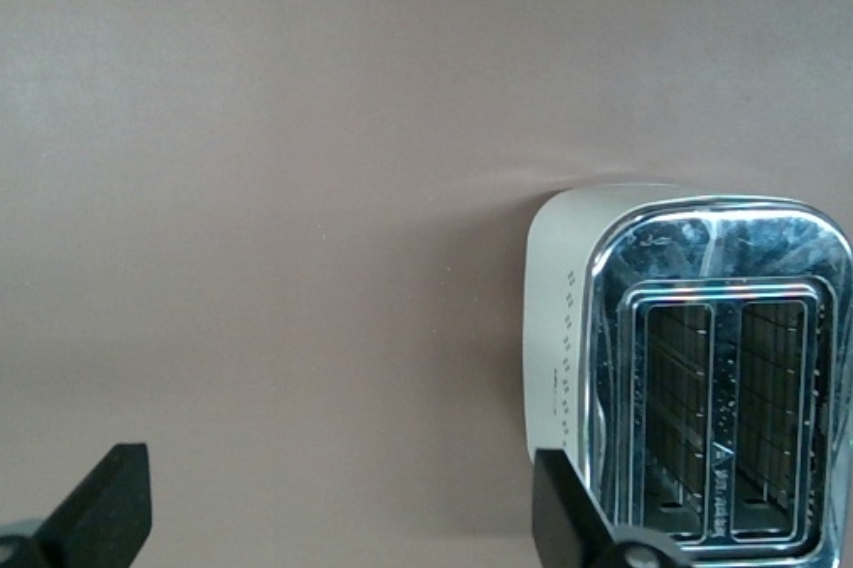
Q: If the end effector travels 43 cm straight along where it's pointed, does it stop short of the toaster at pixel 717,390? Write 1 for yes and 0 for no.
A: 0
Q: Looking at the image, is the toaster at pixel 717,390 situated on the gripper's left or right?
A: right
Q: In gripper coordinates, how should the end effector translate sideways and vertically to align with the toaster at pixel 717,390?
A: 19.3 cm right / 5.3 cm down
